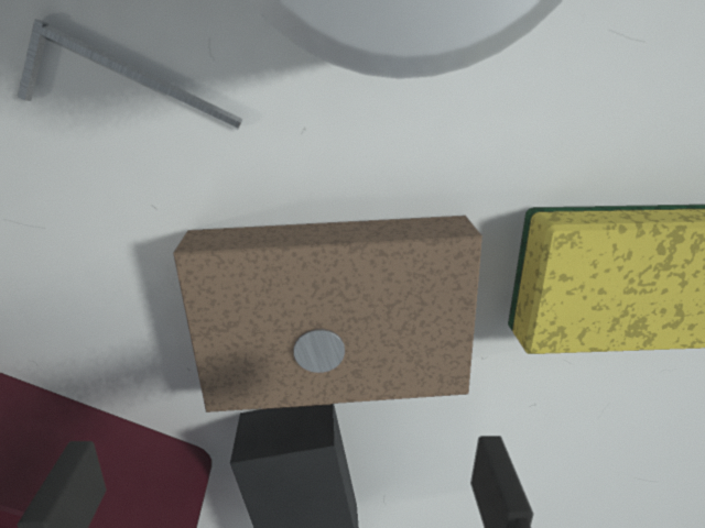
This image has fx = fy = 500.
The coin at pixel <318, 350> sits 0.212 m from the camera.
The sponge at pixel <610, 279> sits 0.210 m from the camera.
The box at pixel <340, 288> sits 0.203 m from the camera.
The hex key at pixel <112, 64> sits 0.182 m from the camera.
The block at pixel <293, 469> sits 0.232 m from the camera.
The bin at pixel <127, 452> sits 0.241 m from the camera.
The spot at <1, 208> lies at roughly 0.206 m from the camera.
The estimated depth of the spot at <588, 208> from the camera is 0.218 m.
